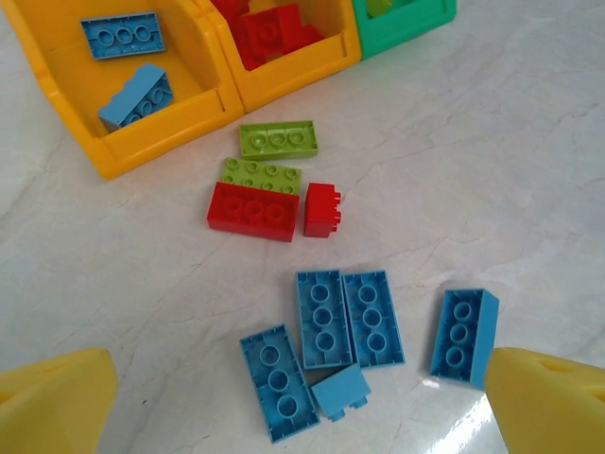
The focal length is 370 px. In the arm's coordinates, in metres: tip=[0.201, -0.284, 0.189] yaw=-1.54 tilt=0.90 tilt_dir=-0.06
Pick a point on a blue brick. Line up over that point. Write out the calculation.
Blue brick: at (278, 378)
Spot straight below the gripper: (274, 390)
Error right in the image ~ 0.002 m
Error up in the image ~ 0.007 m
Image right, in the arm's axes = (cos(yaw), sin(yaw)) = (cos(-1.54), sin(-1.54)) = (0.031, -1.000)
Image up, in the arm's axes = (-sin(yaw), cos(yaw)) = (1.000, 0.031)
Move = error right * image right + error up * image up = 0.002 * (0.031, -1.000) + 0.007 * (1.000, 0.031) = (0.007, -0.002) m
Target = tip + move = (0.201, -0.284) + (0.007, -0.002) = (0.208, -0.286) m
Distance to move = sqrt(0.007**2 + (-0.002)**2) = 0.007 m
Lined up already (within 0.02 m)? 0.007 < 0.02, so yes
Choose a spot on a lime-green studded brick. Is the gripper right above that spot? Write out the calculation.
Lime-green studded brick: at (288, 139)
Spot straight below the gripper: (274, 390)
Error right in the image ~ 0.010 m
Error up in the image ~ 0.197 m
Image right, in the arm's axes = (cos(yaw), sin(yaw)) = (cos(-1.54), sin(-1.54)) = (0.031, -1.000)
Image up, in the arm's axes = (-sin(yaw), cos(yaw)) = (1.000, 0.031)
Move = error right * image right + error up * image up = 0.010 * (0.031, -1.000) + 0.197 * (1.000, 0.031) = (0.197, -0.004) m
Target = tip + move = (0.201, -0.284) + (0.197, -0.004) = (0.398, -0.288) m
Distance to move = sqrt(0.197**2 + (-0.004)**2) = 0.197 m
Lined up (within 0.02 m)? 0.197 >= 0.02, so no
